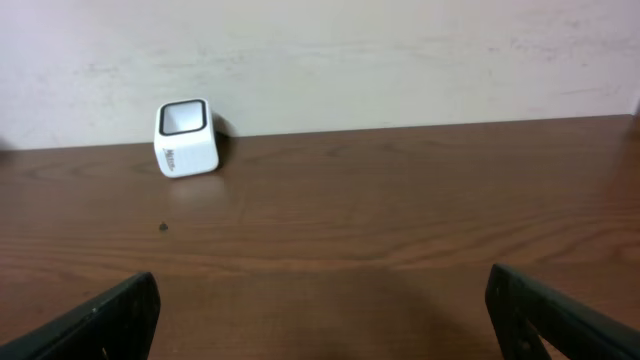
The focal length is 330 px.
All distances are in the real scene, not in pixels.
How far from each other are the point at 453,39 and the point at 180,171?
46.5 cm

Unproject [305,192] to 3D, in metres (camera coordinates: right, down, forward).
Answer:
(-0.015, 0.018, 0.434)

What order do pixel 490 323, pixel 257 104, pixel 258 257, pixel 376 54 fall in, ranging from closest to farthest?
pixel 490 323 → pixel 258 257 → pixel 376 54 → pixel 257 104

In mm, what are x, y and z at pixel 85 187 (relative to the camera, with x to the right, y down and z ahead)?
(-356, 14, 495)

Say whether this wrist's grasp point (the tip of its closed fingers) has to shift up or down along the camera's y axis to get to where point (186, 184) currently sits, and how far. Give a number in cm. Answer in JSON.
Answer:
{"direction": "up", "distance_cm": 2.6}

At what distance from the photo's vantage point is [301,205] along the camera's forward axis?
1.338ft

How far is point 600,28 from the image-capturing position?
19.29 inches

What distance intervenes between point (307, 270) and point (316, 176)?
0.176 metres

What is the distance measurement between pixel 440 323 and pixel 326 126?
0.403 metres

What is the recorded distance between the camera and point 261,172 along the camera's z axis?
1.607 ft

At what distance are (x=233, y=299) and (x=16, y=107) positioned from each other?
0.613 metres

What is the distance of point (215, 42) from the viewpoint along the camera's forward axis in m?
0.520

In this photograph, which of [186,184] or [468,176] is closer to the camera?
[468,176]

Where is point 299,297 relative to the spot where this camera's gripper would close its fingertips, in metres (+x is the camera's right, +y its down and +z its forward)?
(-0.015, 0.071, 0.194)

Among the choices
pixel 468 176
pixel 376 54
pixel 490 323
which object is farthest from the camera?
pixel 376 54

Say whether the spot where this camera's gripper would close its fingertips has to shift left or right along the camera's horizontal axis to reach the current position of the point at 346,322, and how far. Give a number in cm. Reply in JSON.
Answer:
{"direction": "right", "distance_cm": 2.4}

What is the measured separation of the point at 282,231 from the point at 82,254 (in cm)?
22.9

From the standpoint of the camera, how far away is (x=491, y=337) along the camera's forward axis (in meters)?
0.242

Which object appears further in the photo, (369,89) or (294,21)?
(369,89)

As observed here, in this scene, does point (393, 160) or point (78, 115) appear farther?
point (78, 115)

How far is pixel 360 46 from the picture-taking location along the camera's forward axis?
1.690ft

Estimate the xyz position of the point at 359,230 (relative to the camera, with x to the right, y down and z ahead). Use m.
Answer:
(0.047, 0.057, 0.359)

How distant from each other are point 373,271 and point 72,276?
311 millimetres

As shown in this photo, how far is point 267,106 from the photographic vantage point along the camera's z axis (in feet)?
1.882

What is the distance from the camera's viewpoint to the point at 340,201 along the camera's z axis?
16.11 inches

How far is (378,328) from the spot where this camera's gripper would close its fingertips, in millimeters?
189

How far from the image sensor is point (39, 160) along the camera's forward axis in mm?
592
